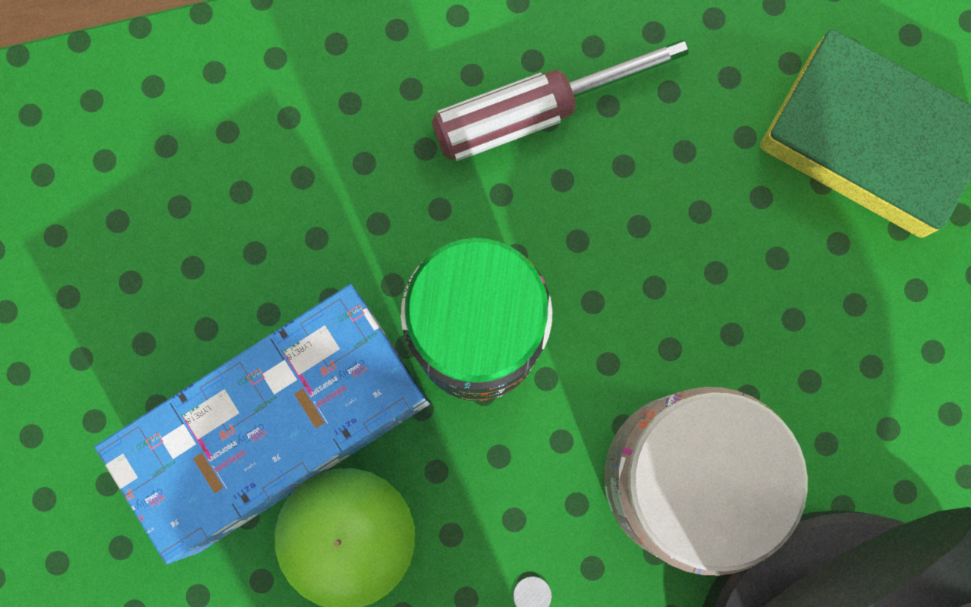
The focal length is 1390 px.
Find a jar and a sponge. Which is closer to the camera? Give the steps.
Jar: pixel (706, 480), depth ≈ 58.8 cm
Sponge: pixel (875, 134), depth ≈ 67.1 cm
Compare the depths: 58.8 < 67.1
Answer: jar
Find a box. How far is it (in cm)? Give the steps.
Location: (261, 426)
Edges: (132, 508), (391, 344)
Apparent span = √((391 − 132)² + (508 − 344)²) = 307 px
True span ≈ 13.4 cm
Distance from the camera = focal length × true span ÷ apparent span = 1390 × 13.4 ÷ 307 = 60.7 cm
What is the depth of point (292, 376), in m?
0.617
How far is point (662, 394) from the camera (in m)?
0.689
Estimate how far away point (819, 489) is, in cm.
68.5
